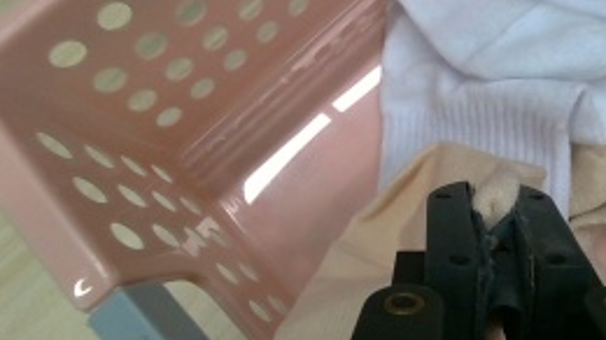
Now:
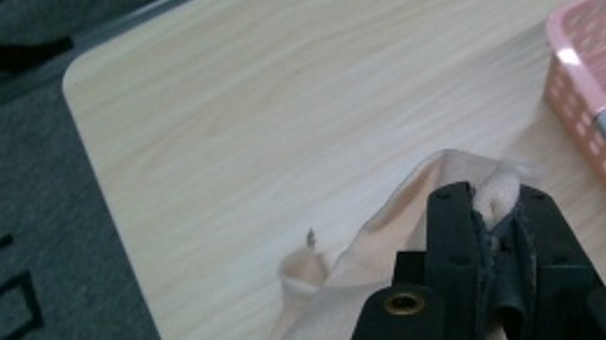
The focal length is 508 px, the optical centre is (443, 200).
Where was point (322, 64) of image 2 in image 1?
out of view
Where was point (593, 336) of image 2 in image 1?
on the gripper
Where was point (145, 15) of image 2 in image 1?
out of view
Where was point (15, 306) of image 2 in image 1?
out of view
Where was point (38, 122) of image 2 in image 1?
out of view
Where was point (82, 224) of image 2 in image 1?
out of view
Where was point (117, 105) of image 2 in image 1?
out of view
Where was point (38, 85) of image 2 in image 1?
out of view
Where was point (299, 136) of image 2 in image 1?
out of view
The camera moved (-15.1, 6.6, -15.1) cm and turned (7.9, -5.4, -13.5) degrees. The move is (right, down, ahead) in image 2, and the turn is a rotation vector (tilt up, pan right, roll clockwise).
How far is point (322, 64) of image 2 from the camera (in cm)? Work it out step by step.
Same point in image 1: out of view, so can't triangulate
Estimated depth ≈ 37.1 cm
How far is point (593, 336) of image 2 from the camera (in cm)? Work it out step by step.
Same point in image 1: it moves with the camera, so can't triangulate
Estimated depth ≈ 7.0 cm
